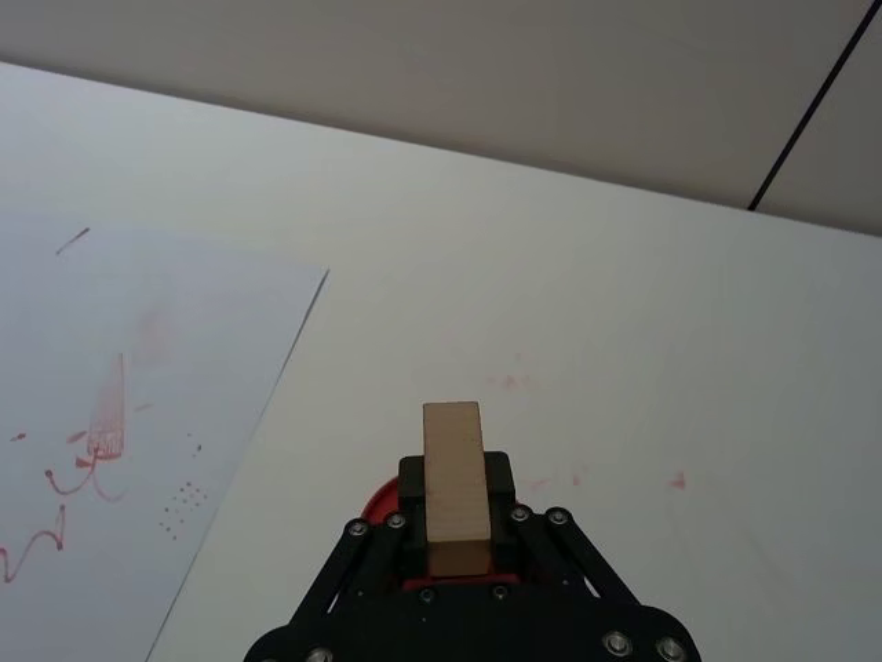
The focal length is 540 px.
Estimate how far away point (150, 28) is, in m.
0.346
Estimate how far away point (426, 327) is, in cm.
26.4
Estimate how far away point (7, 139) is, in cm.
31.0
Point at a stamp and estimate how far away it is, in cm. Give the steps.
Position in the image: (455, 469)
Endpoints: (425, 491), (487, 489)
Apparent span = sqrt((487 - 425)^2 + (491 - 489)^2) = 62 px
Actual span ≈ 1.7 cm
Depth = focal length * actual span / apparent span = 540 * 1.7 / 62 = 14.8 cm
